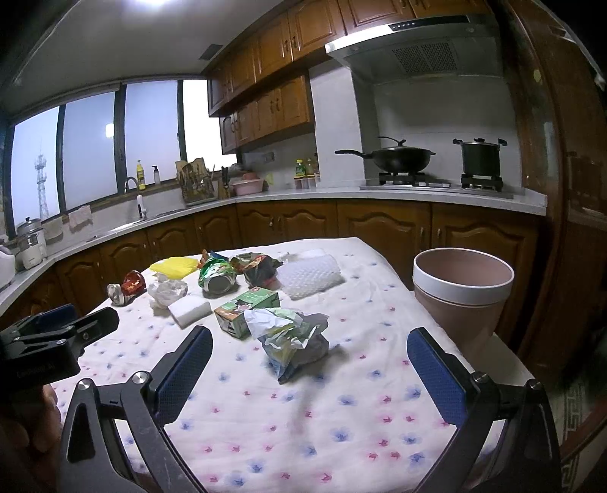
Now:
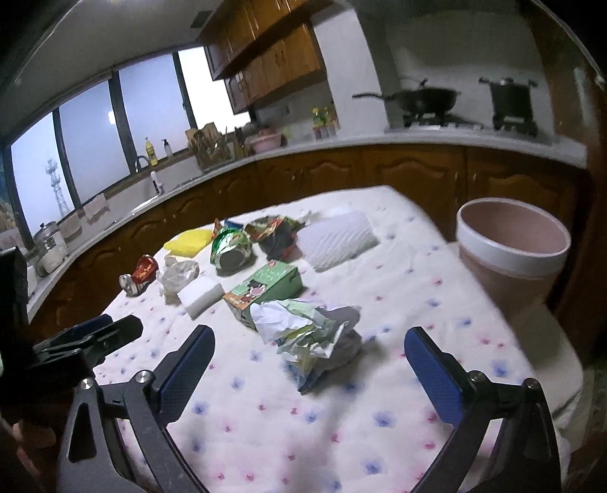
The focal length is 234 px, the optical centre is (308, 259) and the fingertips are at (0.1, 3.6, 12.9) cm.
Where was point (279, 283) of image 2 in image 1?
[262, 303]
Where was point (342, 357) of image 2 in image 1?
[313, 355]
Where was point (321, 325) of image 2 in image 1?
[300, 324]
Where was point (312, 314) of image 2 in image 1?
[293, 316]
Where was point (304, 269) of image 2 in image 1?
[282, 297]
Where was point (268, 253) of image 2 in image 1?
[251, 283]
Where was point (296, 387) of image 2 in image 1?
[276, 377]
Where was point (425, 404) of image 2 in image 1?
[379, 391]
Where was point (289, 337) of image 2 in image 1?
[275, 333]
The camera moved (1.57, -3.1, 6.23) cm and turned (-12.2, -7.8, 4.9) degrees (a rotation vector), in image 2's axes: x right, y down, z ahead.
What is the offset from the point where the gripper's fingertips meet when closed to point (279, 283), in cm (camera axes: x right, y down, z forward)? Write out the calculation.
Same point in image 1: (262, 303)
Lens distortion: small
Without the rotation = (262, 303) rotated by (12.2, 7.8, -4.9) degrees = (297, 255)
Disparity in y = 255 - 283 = -28 px
Pixels from centre = 255 - 259 = -4 px
Depth = (focal length * move down - pixels from centre * move ahead) / disparity = (234 * (-3.1) - (-4) * 6.23) / (-28) = (-725.4 - (-24.92)) / (-28) = -700.48 / (-28) = 25.0 cm
Right of the camera = (x - centre x) * depth / focal length = (279 - 308) * 25.0 / 234 = -3.1 cm
Down from the camera = (y - centre y) * depth / focal length = (283 - 259) * 25.0 / 234 = 2.6 cm
From the fingertips = (right, down, depth) - fingertips = (-3.1, 2.6, 25.0) - (0.1, 3.6, 12.9) = (-3.2, -1.0, 12.1) cm
If I closed now, would that point be between the fingertips? no
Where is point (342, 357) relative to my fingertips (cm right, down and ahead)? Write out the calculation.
Same point in image 1: (313, 355)
Lens distortion: small
Without the rotation = (313, 355) rotated by (12.2, 7.8, -4.9) degrees = (350, 300)
Disparity in y = 300 - 357 = -57 px
Pixels from centre = 300 - 259 = 41 px
Depth = (focal length * move down - pixels from centre * move ahead) / disparity = (234 * (-3.1) - 41 * 6.23) / (-57) = (-725.4 - 255.43) / (-57) = -980.83 / (-57) = 17.2 cm
Right of the camera ≈ 2.7 cm
Down from the camera ≈ 7.7 cm
From the fingertips = (right, down, depth) - fingertips = (2.7, 7.7, 17.2) - (0.1, 3.6, 12.9) = (2.6, 4.1, 4.3) cm
If I closed now, would that point be between the fingertips? no
